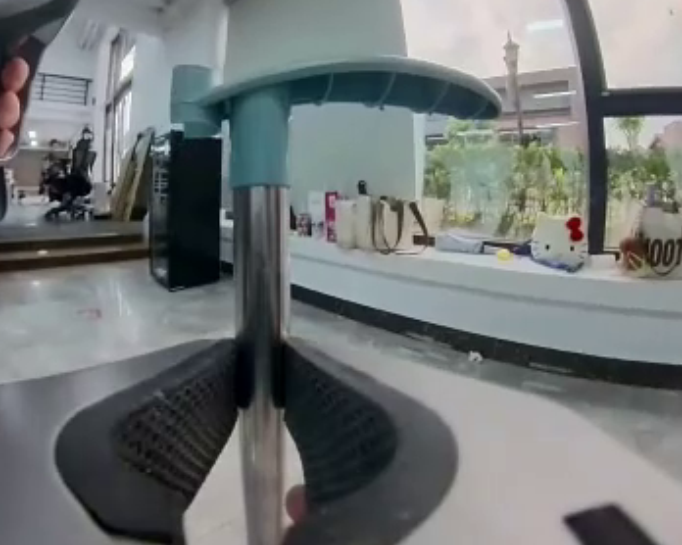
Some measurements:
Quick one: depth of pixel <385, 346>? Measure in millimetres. Approximately 1456 millimetres
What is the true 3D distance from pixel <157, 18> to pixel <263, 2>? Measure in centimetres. Approximately 184.2 centimetres
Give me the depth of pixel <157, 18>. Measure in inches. Approximately 89.0 inches
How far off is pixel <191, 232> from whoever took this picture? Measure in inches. Approximately 73.0 inches
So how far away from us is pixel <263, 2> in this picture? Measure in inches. Approximately 70.2 inches
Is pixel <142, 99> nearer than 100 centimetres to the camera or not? No
